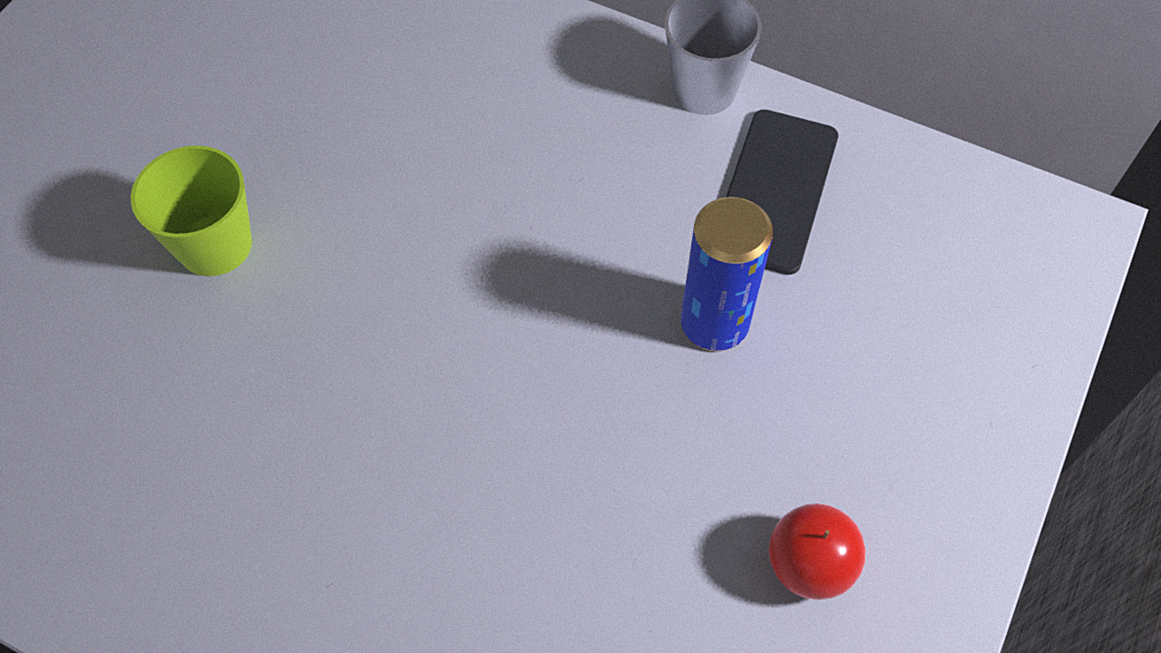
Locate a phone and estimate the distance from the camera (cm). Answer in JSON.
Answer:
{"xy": [785, 180], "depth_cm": 96.5}

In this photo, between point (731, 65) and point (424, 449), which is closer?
point (424, 449)

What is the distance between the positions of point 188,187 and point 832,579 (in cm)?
56.6

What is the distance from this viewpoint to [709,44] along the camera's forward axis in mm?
1011

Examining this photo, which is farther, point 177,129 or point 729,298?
point 177,129

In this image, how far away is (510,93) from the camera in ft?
3.345

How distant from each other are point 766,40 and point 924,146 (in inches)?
15.40

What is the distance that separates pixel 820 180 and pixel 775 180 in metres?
0.037

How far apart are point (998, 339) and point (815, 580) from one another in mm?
265

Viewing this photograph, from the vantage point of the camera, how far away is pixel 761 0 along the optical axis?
128.8 centimetres

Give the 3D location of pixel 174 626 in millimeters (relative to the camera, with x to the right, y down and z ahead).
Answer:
(-274, 202, 799)

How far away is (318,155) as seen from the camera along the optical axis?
989mm

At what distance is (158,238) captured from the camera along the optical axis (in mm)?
875

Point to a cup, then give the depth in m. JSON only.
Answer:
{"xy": [714, 40], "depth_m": 1.006}

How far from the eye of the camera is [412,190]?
97.1 cm

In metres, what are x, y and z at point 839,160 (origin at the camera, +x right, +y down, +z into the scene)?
(0.215, -0.138, 0.984)

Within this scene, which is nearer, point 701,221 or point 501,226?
point 701,221

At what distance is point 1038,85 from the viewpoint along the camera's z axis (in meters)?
1.205

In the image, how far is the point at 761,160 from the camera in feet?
3.197
